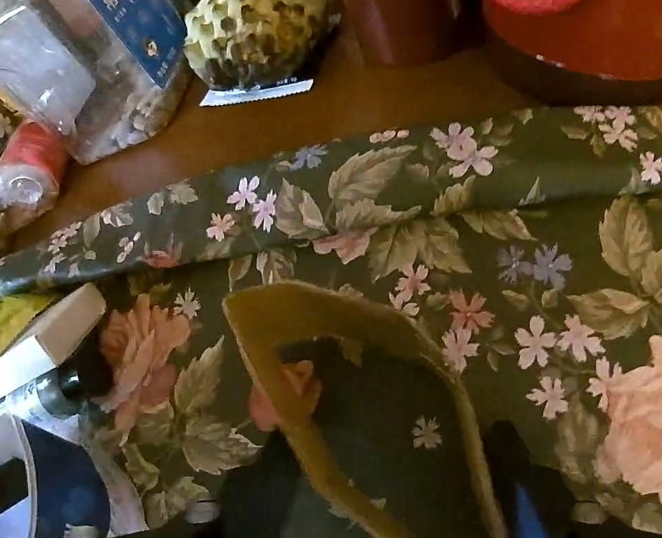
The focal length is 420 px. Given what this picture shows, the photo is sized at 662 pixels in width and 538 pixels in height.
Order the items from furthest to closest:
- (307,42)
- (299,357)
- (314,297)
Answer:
(307,42)
(299,357)
(314,297)

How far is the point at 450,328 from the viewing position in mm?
129

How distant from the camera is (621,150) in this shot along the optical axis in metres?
0.12

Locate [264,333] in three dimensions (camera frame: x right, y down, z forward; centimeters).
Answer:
(-2.0, 1.8, 12.2)

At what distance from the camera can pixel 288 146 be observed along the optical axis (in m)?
0.19

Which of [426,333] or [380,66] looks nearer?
[426,333]

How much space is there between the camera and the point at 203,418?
14.3 centimetres

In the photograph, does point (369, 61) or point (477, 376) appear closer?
point (477, 376)

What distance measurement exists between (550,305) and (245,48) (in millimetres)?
163

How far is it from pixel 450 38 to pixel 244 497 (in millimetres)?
203

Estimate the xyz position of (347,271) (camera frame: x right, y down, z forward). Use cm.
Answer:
(0.6, 0.1, 15.0)

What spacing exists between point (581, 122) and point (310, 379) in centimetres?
13.4

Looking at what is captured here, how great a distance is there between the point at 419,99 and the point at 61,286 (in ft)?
0.62

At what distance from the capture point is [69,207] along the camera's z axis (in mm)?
235

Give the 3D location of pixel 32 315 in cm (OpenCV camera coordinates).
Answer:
(-14.6, 1.6, 16.7)

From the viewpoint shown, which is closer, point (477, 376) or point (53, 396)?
point (477, 376)

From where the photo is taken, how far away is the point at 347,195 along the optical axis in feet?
0.48

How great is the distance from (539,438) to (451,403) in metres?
0.03

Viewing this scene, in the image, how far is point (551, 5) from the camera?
104 millimetres

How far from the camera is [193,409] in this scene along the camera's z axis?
0.15m

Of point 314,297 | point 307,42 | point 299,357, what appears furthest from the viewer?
point 307,42

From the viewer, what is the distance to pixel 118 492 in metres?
0.14

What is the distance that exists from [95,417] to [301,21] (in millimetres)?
200
